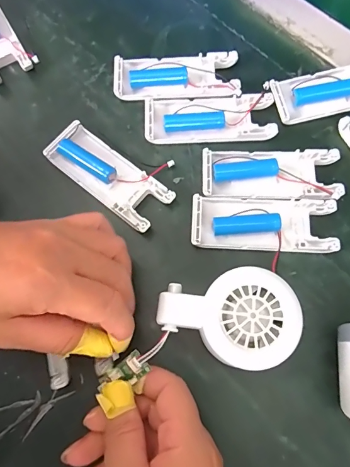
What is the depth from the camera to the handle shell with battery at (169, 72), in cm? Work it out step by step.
Edges: (113, 87), (240, 82)
Physical span across the view ≈ 10.9 cm
Span in the image = √((240 − 113)² + (87 − 82)²) = 127 px
Focal length ≈ 370 px
Depth = focal length × physical span / span in the image = 370 × 10.9 / 127 = 31.8 cm
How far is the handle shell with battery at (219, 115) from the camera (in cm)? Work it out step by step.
Edges: (144, 130), (276, 124)
Physical span across the view ≈ 10.8 cm
Span in the image = √((276 − 144)² + (130 − 124)²) = 132 px
Depth = focal length × physical span / span in the image = 370 × 10.8 / 132 = 30.3 cm
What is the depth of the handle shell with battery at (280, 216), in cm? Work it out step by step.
Edges: (191, 234), (339, 240)
Physical span across the view ≈ 11.0 cm
Span in the image = √((339 − 191)² + (240 − 234)²) = 148 px
Depth = focal length × physical span / span in the image = 370 × 11.0 / 148 = 27.5 cm
